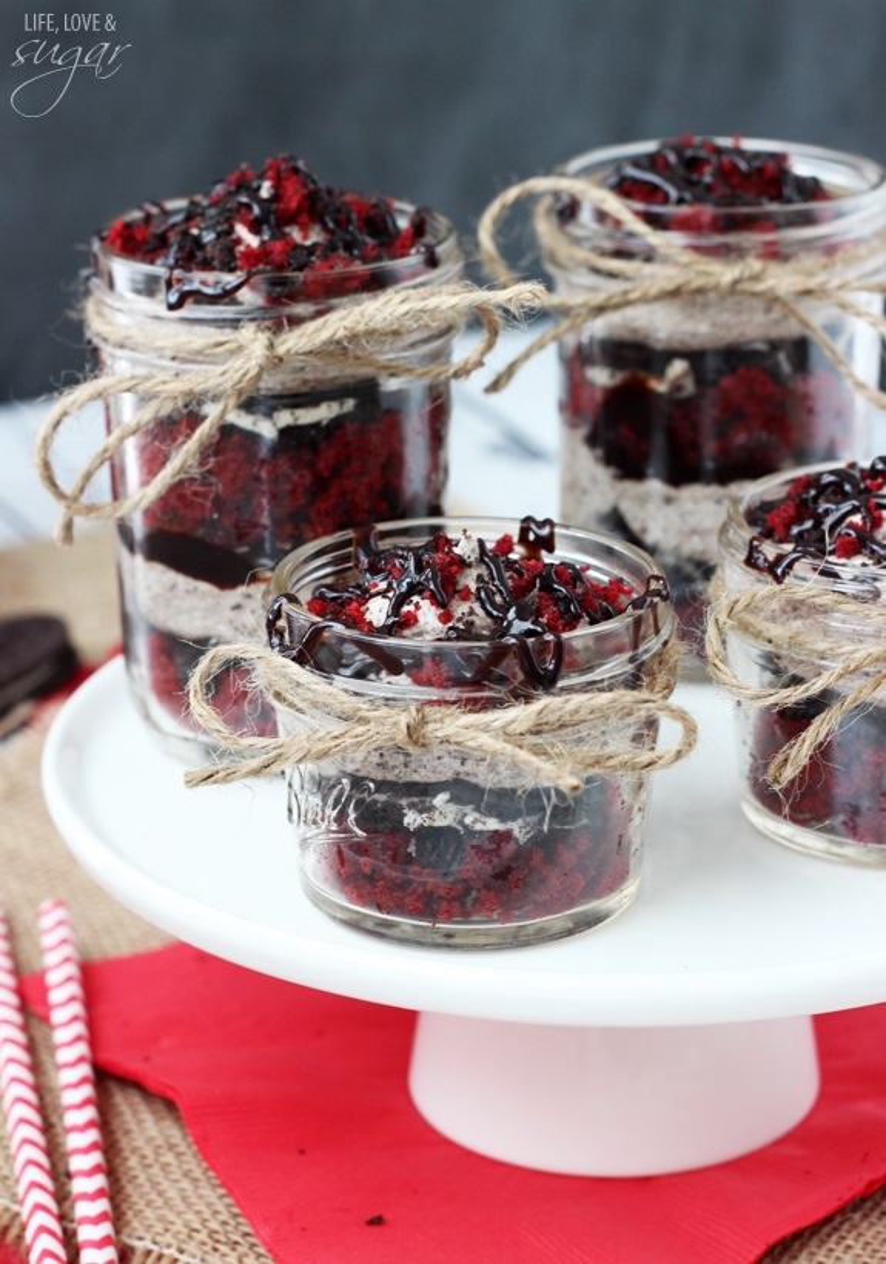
<question>Quick check: width of the layered dessert in jar near (x=281, y=421)? Give it in centimeters. Format: JSON</question>
<answer>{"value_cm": 6.5}</answer>
<question>real length of the twine bow near (x=430, y=726)? Give it in centimeters. Format: JSON</question>
<answer>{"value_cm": 8.2}</answer>
<question>Given the twine bow near (x=430, y=726) and the jar rim near (x=493, y=531), return the one closer to the camera. Format: JSON</question>
<answer>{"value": "twine bow"}</answer>
